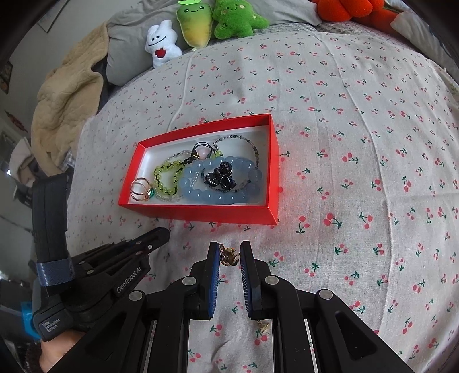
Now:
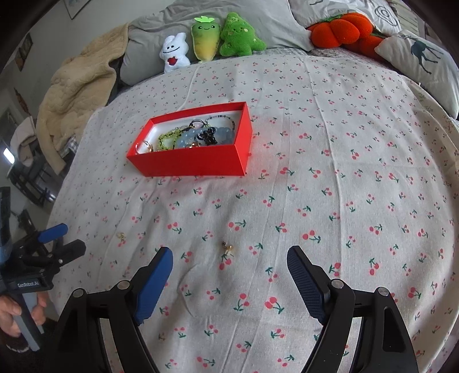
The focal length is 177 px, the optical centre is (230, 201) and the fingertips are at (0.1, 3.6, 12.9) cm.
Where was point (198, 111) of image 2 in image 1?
[202, 129]
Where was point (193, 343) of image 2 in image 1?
out of view
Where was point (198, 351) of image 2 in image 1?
out of view
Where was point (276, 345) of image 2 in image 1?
out of view
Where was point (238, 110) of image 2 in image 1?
[258, 125]
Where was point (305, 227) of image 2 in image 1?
[351, 297]
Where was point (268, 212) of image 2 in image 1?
[311, 283]
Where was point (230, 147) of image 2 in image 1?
[260, 208]
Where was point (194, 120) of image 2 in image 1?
[197, 142]
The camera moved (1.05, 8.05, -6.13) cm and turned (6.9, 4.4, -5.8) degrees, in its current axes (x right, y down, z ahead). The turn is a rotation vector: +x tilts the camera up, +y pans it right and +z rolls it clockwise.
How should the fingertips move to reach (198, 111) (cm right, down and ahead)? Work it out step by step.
In image 1: (202, 129)
Lens distortion: too large to triangulate
Depth by eye ≈ 24.5 cm
Right of the camera ≈ -5.0 cm
Down from the camera ≈ -14.0 cm
From the fingertips = (right, down, depth) − fingertips = (-5.0, -14.0, 24.5) − (0.1, 3.6, 12.9) = (-5.1, -17.6, 11.6) cm
Between the fingers? no
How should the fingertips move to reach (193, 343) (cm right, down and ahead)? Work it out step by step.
In image 1: out of view, so can't triangulate
Depth by eye ≈ 12.6 cm
Right of the camera ≈ -3.5 cm
Down from the camera ≈ 13.4 cm
From the fingertips = (right, down, depth) − fingertips = (-3.5, 13.4, 12.6) − (0.1, 3.6, 12.9) = (-3.6, 9.8, -0.3) cm
Between the fingers? no
